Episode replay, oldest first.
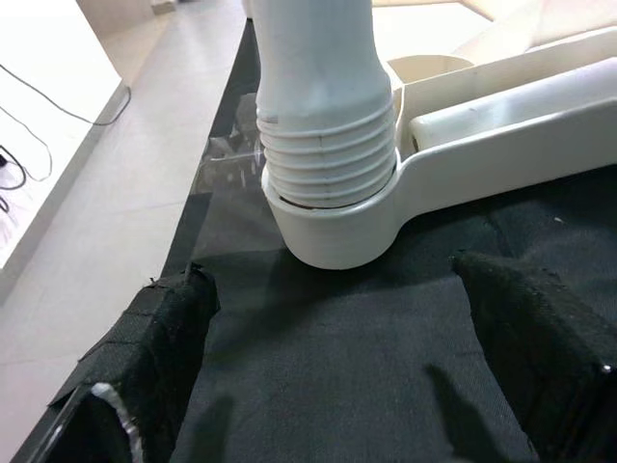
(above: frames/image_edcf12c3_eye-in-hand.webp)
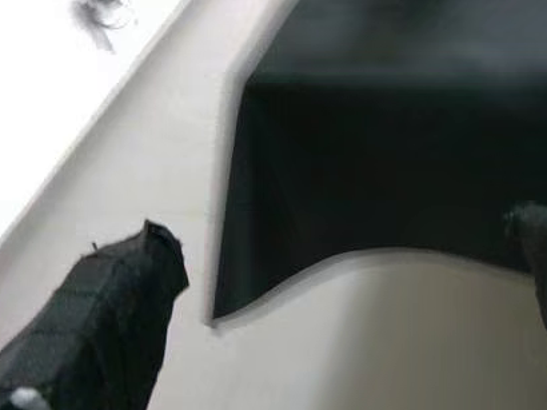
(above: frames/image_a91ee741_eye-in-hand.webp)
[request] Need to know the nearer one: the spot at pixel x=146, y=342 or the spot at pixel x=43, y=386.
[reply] the spot at pixel x=43, y=386
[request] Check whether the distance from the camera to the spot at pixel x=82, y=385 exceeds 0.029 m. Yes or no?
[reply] yes
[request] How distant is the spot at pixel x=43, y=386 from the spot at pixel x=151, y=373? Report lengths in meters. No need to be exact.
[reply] 0.03 m
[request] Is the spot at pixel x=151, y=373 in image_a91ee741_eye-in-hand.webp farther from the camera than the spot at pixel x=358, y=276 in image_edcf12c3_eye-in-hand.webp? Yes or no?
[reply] no
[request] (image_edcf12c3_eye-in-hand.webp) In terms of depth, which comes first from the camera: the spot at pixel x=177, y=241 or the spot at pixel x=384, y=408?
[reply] the spot at pixel x=384, y=408
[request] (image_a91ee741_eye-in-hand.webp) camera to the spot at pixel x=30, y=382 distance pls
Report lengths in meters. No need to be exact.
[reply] 0.06 m
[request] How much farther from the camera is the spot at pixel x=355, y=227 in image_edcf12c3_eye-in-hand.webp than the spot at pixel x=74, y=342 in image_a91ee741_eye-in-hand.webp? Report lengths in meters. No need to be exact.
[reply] 0.13 m
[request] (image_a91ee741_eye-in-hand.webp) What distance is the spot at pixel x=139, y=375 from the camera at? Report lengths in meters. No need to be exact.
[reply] 0.09 m
